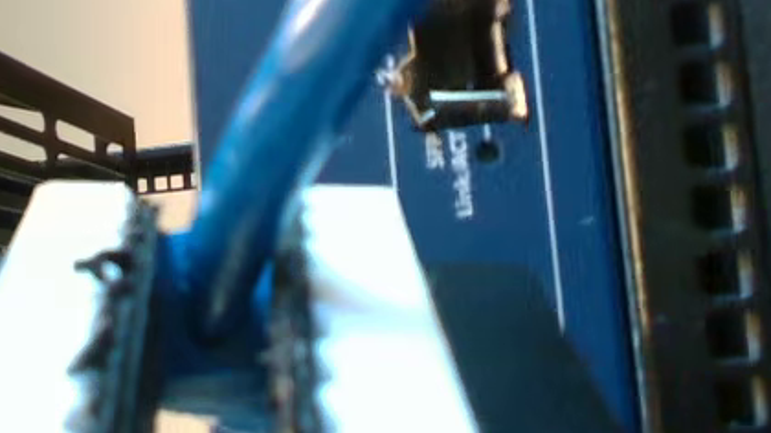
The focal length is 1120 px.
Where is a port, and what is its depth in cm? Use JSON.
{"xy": [458, 81], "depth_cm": 12.1}
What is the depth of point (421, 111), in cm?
12.2
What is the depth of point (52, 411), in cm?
7.2
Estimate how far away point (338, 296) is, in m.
0.086
